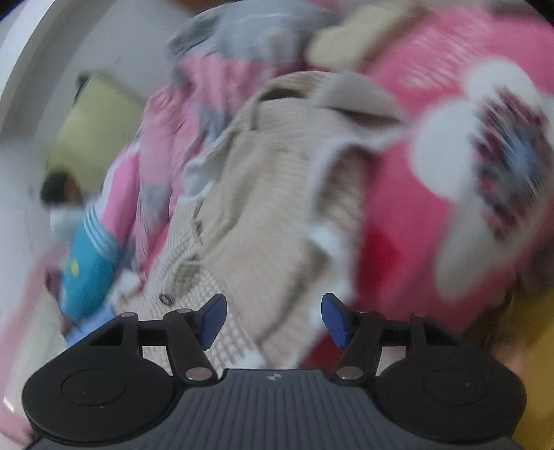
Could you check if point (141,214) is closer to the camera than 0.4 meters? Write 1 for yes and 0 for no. 0
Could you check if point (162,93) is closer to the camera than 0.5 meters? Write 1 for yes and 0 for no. 0
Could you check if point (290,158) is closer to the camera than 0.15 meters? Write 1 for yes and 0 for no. 0
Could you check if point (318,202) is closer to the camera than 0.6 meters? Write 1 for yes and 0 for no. 1
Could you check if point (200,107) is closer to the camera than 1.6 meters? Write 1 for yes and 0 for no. 1
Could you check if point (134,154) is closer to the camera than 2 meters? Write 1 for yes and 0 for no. 1
